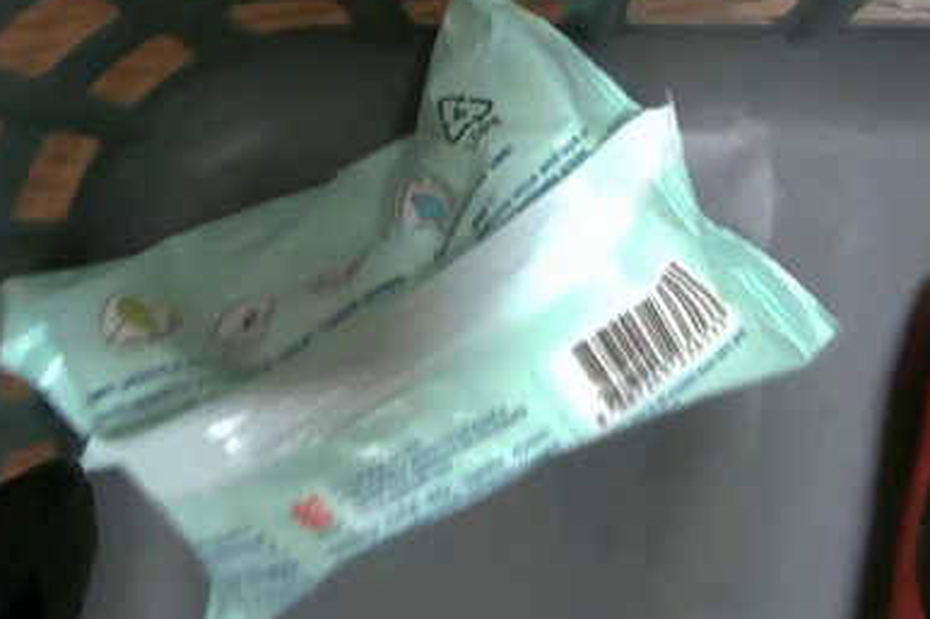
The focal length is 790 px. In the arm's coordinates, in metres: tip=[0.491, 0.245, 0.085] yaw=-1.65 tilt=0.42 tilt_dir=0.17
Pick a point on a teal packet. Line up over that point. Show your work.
Teal packet: pixel (136, 333)
Spot straight below the gripper: (503, 446)
Gap right in the image ≈ -0.061 m
Gap up in the image ≈ 0.014 m
Image right, in the arm's axes = (cos(yaw), sin(yaw)) = (cos(-1.65), sin(-1.65)) = (-0.079, -0.997)
Image up, in the arm's axes = (-sin(yaw), cos(yaw)) = (0.997, -0.079)
Move = gap right * image right + gap up * image up = -0.061 * (-0.079, -0.997) + 0.014 * (0.997, -0.079) = (0.019, 0.060) m
New position = tip + move = (0.491, 0.245) + (0.019, 0.060) = (0.510, 0.305) m
Length of the move = sqrt(0.019^2 + 0.060^2) = 0.063 m
Lined up already (within 0.02 m)? 0.063 >= 0.02, so no
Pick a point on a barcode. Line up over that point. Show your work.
Barcode: pixel (654, 338)
Spot straight below the gripper: (503, 446)
Gap right in the image ≈ 0.022 m
Gap up in the image ≈ 0.016 m
Image right, in the arm's axes = (cos(yaw), sin(yaw)) = (cos(-1.65), sin(-1.65)) = (-0.079, -0.997)
Image up, in the arm's axes = (-sin(yaw), cos(yaw)) = (0.997, -0.079)
Move = gap right * image right + gap up * image up = 0.022 * (-0.079, -0.997) + 0.016 * (0.997, -0.079) = (0.014, -0.023) m
New position = tip + move = (0.491, 0.245) + (0.014, -0.023) = (0.505, 0.222) m
Length of the move = sqrt(0.014^2 + (-0.023)^2) = 0.027 m
Lined up already (within 0.02 m)? 0.027 >= 0.02, so no
